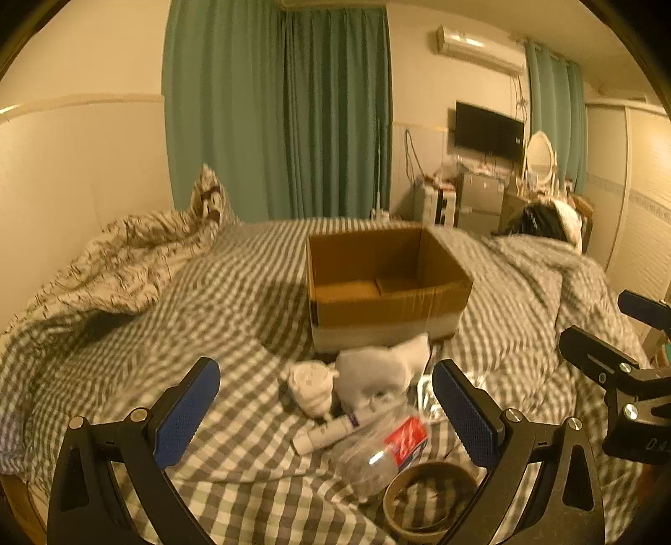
Input: At what distance from the camera does the wall TV at (489,130) appear in cm? Reply in plain English.
Output: That's 165.2cm.
Input: At what distance from the camera does the red label at (408,440) appear in cm? Reply in plain English.
Output: That's 19.9cm.
Input: At what distance from the camera does the white tube at (323,434) appear in cm? Reply in plain English.
Output: That's 21.4cm.
Input: At what distance from the camera does the surface at (176,361) appear in cm? Reply in plain English.
Output: That's 23.4cm.
Input: At what distance from the camera does the rumpled duvet at (118,268) appear in cm? Reply in plain English.
Output: That's 45.5cm.
Input: At what distance from the camera does the white pouch at (378,369) appear in cm? Reply in plain English.
Output: That's 26.1cm.
Input: I want to know how far the surface at (233,180) is from the camera. (in cm) Reply in plain English.
Output: The camera is 124.5cm from the surface at (233,180).
